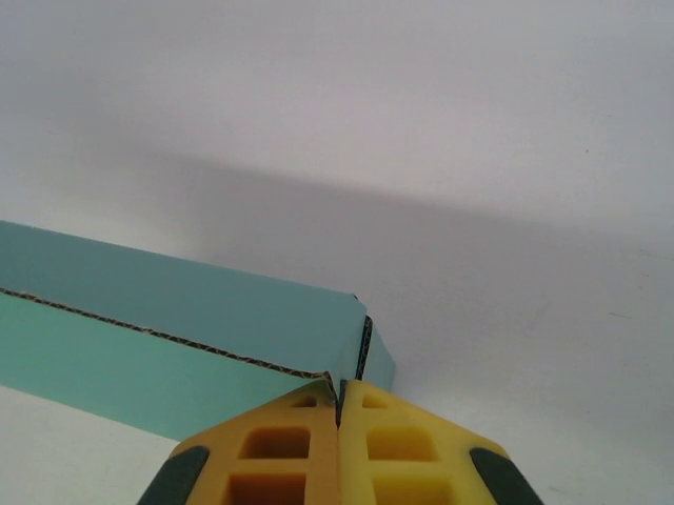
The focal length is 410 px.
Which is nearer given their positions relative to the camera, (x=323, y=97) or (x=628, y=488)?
(x=628, y=488)

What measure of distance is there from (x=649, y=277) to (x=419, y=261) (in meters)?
0.10

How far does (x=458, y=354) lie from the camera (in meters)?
0.20

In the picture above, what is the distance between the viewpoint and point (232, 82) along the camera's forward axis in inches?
11.84

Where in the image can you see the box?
(190, 316)

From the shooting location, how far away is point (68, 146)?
12.91 inches

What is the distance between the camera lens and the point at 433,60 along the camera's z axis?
0.26 meters

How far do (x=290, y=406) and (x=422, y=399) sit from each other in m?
0.13

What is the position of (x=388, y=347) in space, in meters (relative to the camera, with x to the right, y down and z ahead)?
(0.024, 0.048, 0.206)

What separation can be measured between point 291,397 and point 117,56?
0.38 metres

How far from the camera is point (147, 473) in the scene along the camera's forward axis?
0.22 meters

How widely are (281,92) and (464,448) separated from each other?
26.9cm

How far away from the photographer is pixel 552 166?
0.705 feet

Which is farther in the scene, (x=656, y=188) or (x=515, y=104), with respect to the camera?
(x=515, y=104)

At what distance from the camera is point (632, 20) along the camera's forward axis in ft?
0.76

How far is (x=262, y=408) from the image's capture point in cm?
7.8

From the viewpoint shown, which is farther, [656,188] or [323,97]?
[323,97]

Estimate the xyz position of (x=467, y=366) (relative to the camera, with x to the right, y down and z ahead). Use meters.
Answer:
(0.060, 0.054, 0.193)
